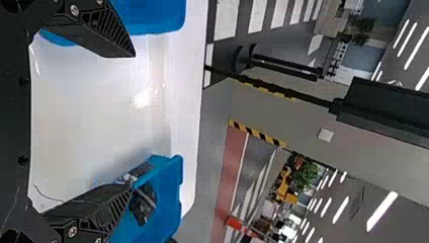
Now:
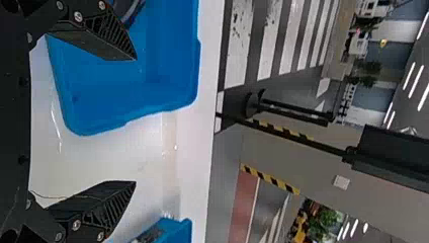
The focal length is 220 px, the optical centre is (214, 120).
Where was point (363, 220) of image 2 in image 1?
[342, 171]
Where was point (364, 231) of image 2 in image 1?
[341, 181]
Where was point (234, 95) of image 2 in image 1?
[224, 48]
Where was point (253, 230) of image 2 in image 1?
[240, 183]
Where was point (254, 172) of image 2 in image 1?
[243, 127]
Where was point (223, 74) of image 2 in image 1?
[212, 24]
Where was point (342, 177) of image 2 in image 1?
[327, 130]
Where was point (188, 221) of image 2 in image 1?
[179, 157]
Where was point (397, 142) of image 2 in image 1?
[383, 93]
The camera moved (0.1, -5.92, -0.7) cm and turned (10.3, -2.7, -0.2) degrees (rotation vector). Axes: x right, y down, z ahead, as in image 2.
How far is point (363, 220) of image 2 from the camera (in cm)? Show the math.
Match in image 1: (342, 171)
Lens distortion: small
Corrected for the turn = (342, 171) rotated by (-10.3, 2.7, 0.2) degrees = (365, 218)
Shift in x = 365 - 363 = 2 px, too small to triangulate
Depth by eye ≈ 217.7 cm
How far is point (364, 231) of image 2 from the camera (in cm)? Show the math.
Match in image 1: (341, 181)
Lens distortion: small
Corrected for the turn = (341, 181) rotated by (-10.3, 2.7, 0.2) degrees = (365, 230)
Shift in x = 365 - 364 = 1 px, too small to triangulate
Depth by eye ≈ 655.6 cm
